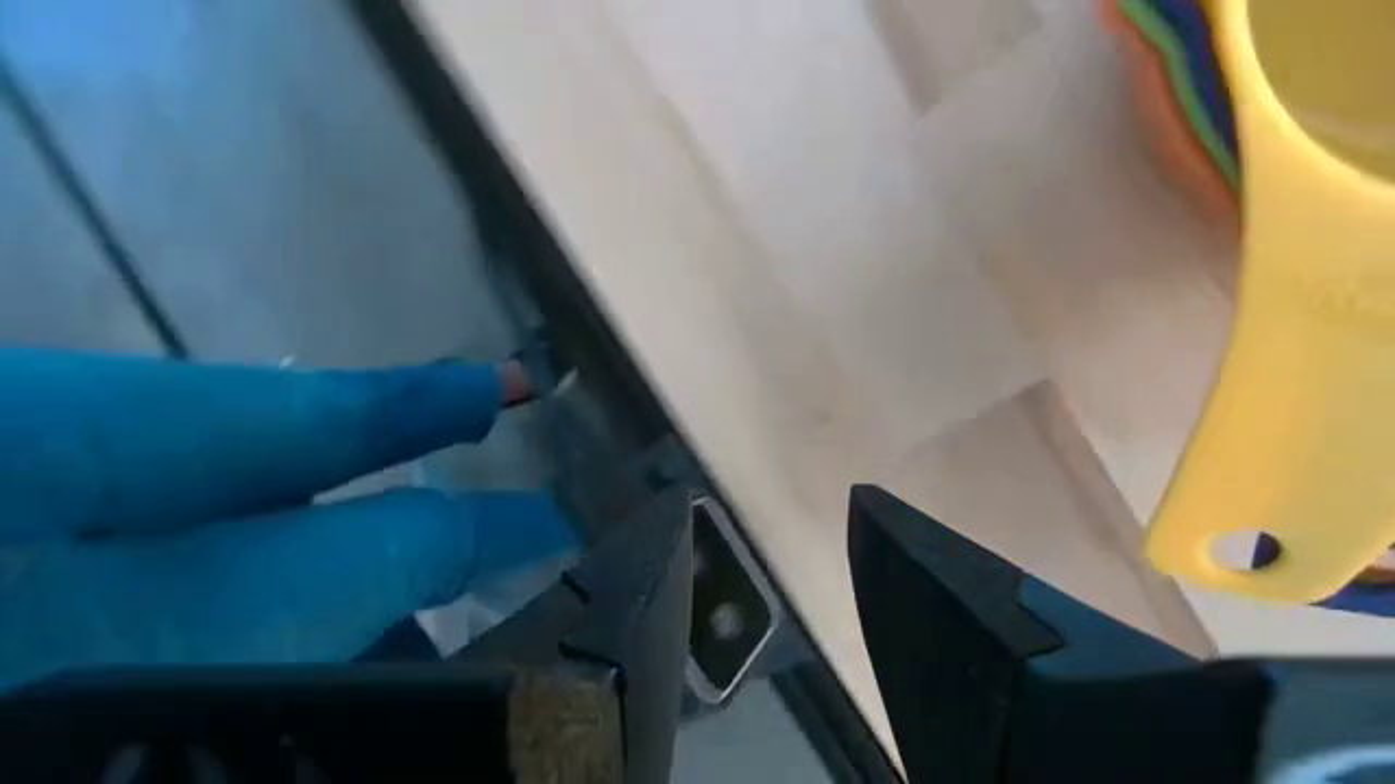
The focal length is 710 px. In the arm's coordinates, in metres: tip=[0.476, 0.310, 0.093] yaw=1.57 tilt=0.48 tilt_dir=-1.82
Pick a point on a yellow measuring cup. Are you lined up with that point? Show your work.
Yellow measuring cup: pixel (1287, 469)
Where the gripper would land: (904, 389)
Offset right in the image ≈ 0.070 m
Offset up in the image ≈ 0.006 m, ignoring height (the point only appears below the landing spot because of the viewpoint)
Image right, in the arm's axes = (cos(yaw), sin(yaw)) = (cos(1.57), sin(1.57)) = (0.001, 1.000)
Image up, in the arm's axes = (-sin(yaw), cos(yaw)) = (-1.000, 0.001)
Move = offset right × image right + offset up × image up = 0.070 × (0.001, 1.000) + 0.006 × (-1.000, 0.001) = (-0.006, 0.070) m
Target = tip + move = (0.476, 0.310) + (-0.006, 0.070) = (0.470, 0.380) m
Distance to move = √((-0.006)² + 0.070²) = 0.070 m
Lined up (within 0.02 m)? 0.070 ≥ 0.02, so no
